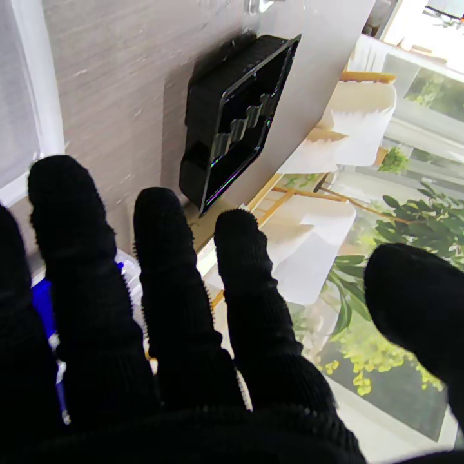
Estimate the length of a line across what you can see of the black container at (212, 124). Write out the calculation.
Real span ≈ 16.3 cm
Edge pixels: (196, 205), (251, 43)
Apparent span = √((251 − 196)² + (205 − 43)²) = 171 px
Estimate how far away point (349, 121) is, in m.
1.007
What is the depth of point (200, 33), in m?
0.271
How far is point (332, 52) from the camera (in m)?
0.729
